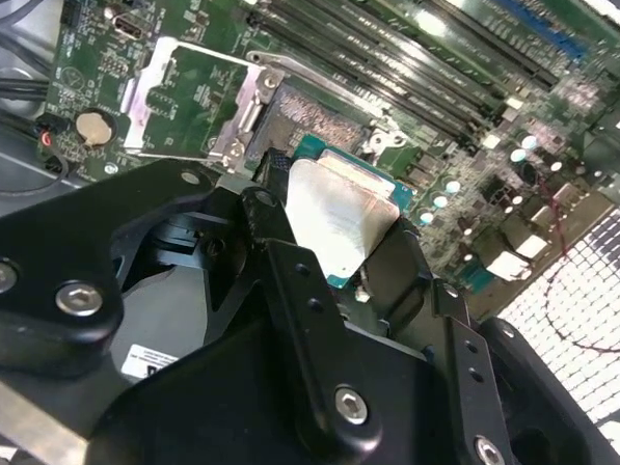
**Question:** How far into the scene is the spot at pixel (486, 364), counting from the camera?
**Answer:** 0.091 m.

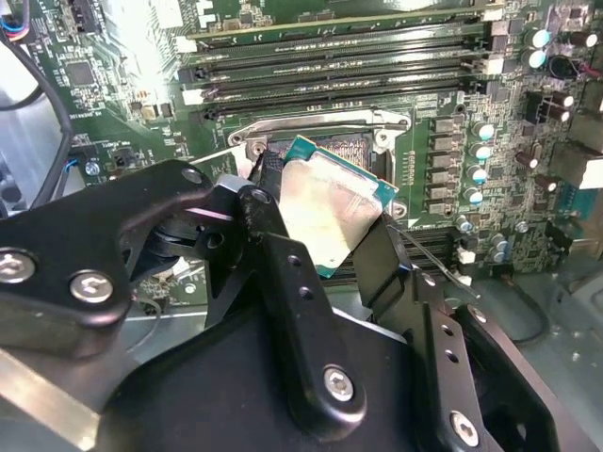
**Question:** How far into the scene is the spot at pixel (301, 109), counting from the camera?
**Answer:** 0.204 m.

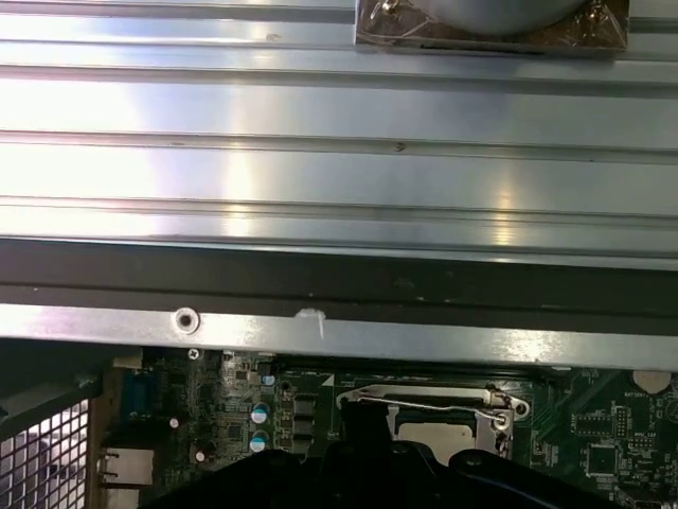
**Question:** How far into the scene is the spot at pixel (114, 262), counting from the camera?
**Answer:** 0.077 m.

